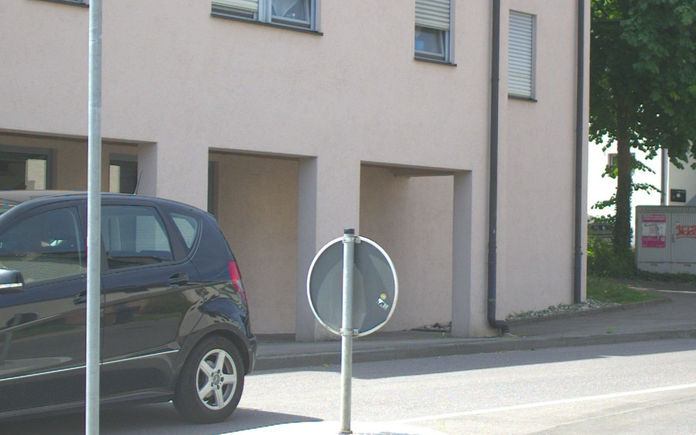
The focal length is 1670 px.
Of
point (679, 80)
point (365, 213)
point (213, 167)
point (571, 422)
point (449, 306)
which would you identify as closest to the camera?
point (571, 422)

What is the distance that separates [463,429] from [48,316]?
10.2 feet

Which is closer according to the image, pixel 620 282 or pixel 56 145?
pixel 56 145

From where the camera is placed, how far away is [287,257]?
2224 cm

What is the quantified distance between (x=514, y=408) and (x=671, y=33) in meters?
23.1

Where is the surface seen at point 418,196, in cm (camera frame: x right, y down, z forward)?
(101, -29, 2423)

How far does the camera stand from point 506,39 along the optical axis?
901 inches

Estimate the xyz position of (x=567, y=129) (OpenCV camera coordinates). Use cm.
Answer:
(354, -141, 2701)

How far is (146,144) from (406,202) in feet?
21.2

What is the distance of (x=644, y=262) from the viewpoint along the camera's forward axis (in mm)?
36766

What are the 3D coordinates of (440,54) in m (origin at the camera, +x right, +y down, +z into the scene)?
(1.22, -2.12, 22.02)

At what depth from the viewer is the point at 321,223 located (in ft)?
66.9

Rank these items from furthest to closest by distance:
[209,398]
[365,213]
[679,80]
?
[679,80] → [365,213] → [209,398]

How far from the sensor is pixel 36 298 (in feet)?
33.1

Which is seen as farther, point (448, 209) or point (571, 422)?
point (448, 209)

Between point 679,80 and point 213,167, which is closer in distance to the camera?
point 213,167

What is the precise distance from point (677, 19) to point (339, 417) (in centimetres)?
1874

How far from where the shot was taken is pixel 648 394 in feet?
46.4

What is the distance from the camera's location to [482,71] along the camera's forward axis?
22480 millimetres

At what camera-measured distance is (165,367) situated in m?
10.8

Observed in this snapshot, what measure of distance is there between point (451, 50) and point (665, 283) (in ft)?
43.9

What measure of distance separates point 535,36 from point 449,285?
442cm

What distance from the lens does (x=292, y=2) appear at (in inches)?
794
